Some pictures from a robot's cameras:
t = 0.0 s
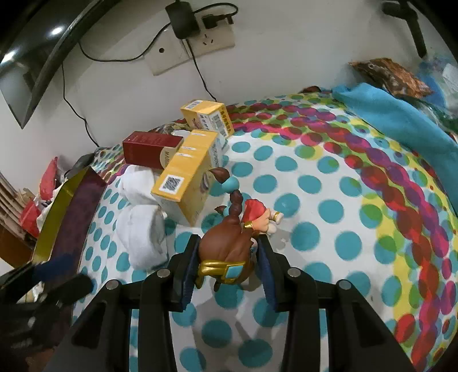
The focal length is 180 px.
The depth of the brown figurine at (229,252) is 96 millimeters.
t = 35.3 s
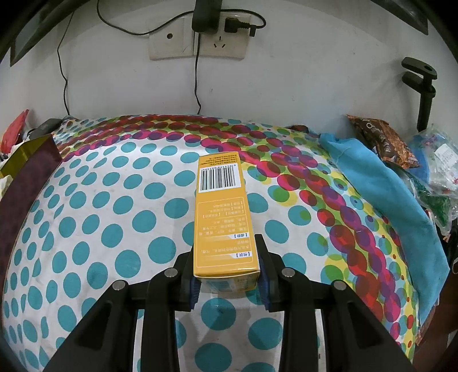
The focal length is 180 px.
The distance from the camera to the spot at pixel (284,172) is 211 millimeters.
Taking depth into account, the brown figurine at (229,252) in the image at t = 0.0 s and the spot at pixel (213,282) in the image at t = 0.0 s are 54 millimeters apart.
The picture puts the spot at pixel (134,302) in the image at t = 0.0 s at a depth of 62 millimeters.
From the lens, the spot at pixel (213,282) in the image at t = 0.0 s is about 131 millimeters away.
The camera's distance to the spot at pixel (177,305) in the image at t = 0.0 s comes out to 64 millimeters.
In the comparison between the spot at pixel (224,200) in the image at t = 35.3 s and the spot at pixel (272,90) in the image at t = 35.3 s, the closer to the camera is the spot at pixel (224,200) in the image at t = 35.3 s.
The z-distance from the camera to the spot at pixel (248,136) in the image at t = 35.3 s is 265 millimeters.
